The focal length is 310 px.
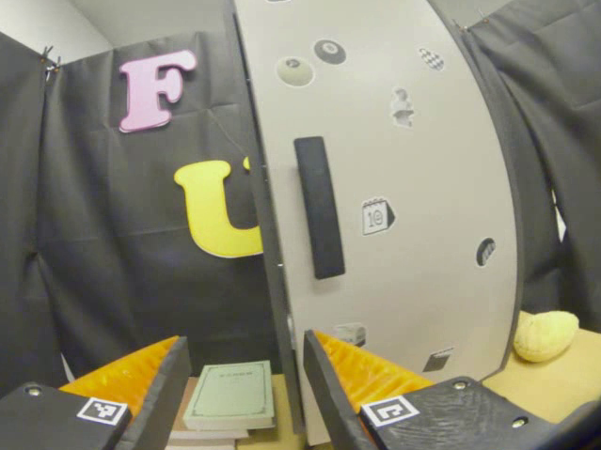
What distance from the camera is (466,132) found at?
16.37 inches

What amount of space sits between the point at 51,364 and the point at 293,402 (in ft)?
2.85

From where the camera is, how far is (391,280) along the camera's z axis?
1.297ft

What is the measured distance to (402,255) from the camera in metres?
0.40

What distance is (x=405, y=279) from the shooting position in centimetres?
39.9

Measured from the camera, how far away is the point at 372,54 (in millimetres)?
397

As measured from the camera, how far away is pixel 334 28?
390 mm

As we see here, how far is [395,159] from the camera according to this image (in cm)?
39.6

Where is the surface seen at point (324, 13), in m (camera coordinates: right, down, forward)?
(0.062, -0.397, 0.390)

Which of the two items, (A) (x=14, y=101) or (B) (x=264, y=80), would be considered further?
(A) (x=14, y=101)

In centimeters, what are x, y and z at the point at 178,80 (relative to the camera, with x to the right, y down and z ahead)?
(-42.4, -58.6, 89.1)

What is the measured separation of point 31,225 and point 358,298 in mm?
1017

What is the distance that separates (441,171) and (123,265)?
35.24 inches

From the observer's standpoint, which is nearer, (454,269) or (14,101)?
(454,269)

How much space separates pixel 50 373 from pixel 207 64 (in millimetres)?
1407

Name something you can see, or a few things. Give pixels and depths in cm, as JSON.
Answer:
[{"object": "cabinet door", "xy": [389, 184], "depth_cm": 39.4}]

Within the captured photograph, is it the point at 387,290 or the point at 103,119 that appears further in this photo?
the point at 103,119

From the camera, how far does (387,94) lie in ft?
1.30
